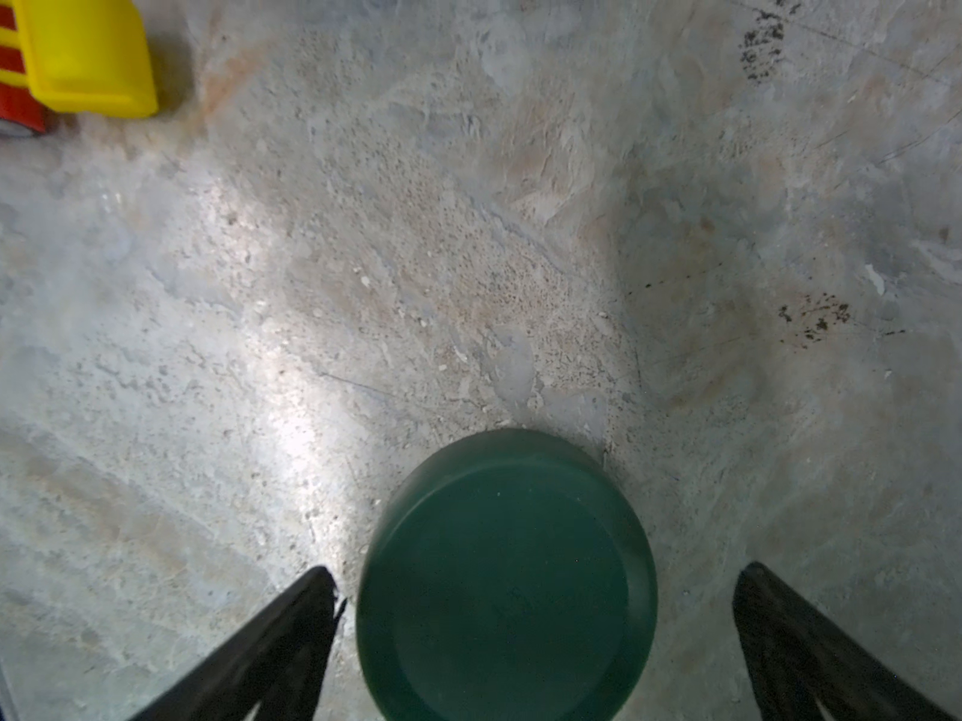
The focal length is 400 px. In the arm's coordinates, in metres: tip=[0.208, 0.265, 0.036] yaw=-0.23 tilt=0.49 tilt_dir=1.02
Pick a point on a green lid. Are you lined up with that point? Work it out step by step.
Green lid: pixel (506, 609)
Going straight down, the gripper lands at: (524, 569)
Error right in the image ≈ -0.005 m
Error up in the image ≈ -0.010 m
Image right, in the arm's axes = (cos(yaw), sin(yaw)) = (cos(-0.23), sin(-0.23)) = (0.974, -0.228)
Image up, in the arm's axes = (-sin(yaw), cos(yaw)) = (0.228, 0.974)
Move = error right × image right + error up × image up = -0.005 × (0.974, -0.228) + (-0.010) × (0.228, 0.974) = (-0.007, -0.009) m
Goal = tip + move = (0.208, 0.265) + (-0.007, -0.009) = (0.201, 0.256) m
Distance to move = √((-0.007)² + (-0.009)²) = 0.011 m
Lined up (within 0.02 m)? 0.011 < 0.02, so yes
